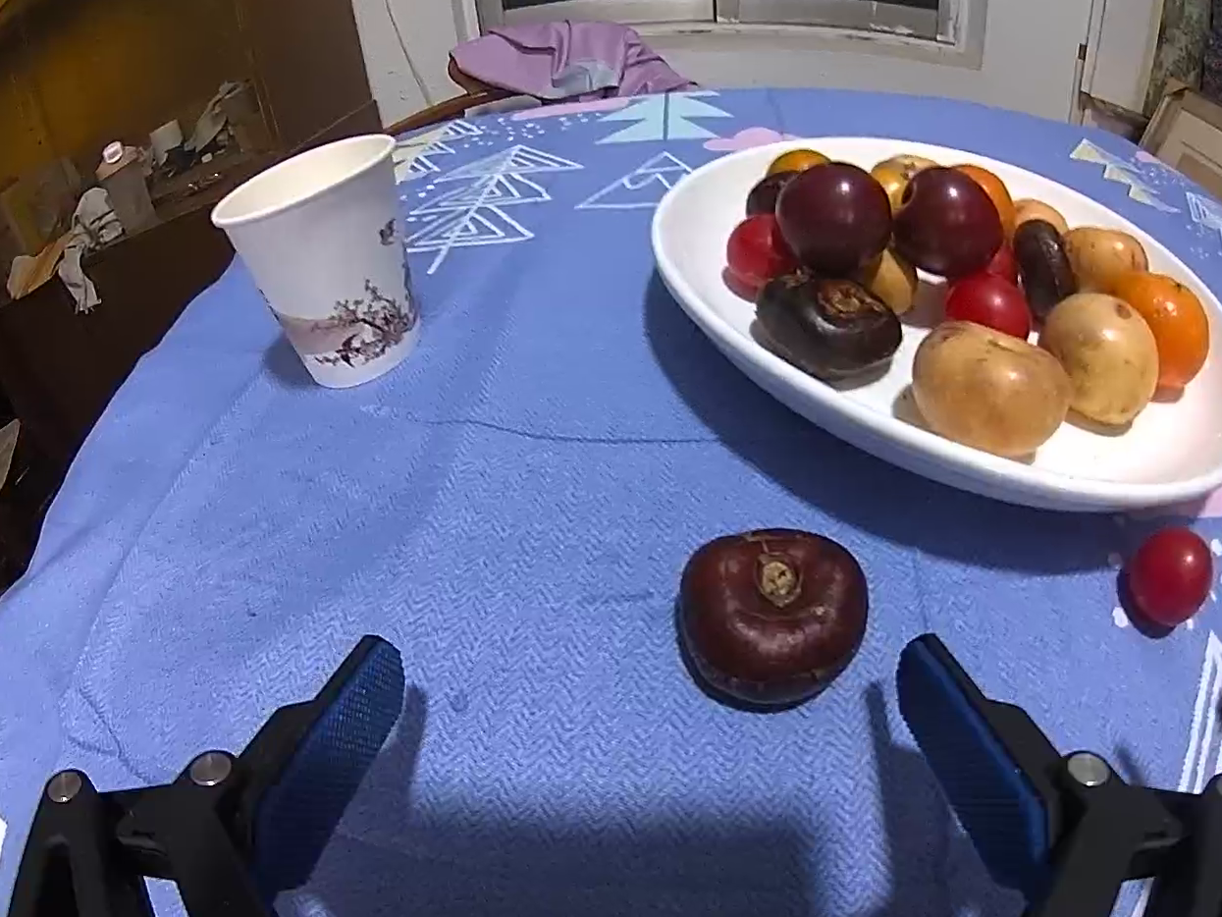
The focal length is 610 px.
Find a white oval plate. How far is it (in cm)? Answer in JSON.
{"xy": [1149, 447], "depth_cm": 15.5}
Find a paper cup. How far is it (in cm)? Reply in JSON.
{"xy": [335, 260], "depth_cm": 17.6}
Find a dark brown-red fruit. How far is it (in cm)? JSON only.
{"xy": [771, 614], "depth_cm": 11.9}
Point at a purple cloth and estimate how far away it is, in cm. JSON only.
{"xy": [560, 59], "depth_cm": 84.3}
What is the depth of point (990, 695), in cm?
12.0
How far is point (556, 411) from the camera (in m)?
0.194
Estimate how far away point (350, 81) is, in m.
0.964
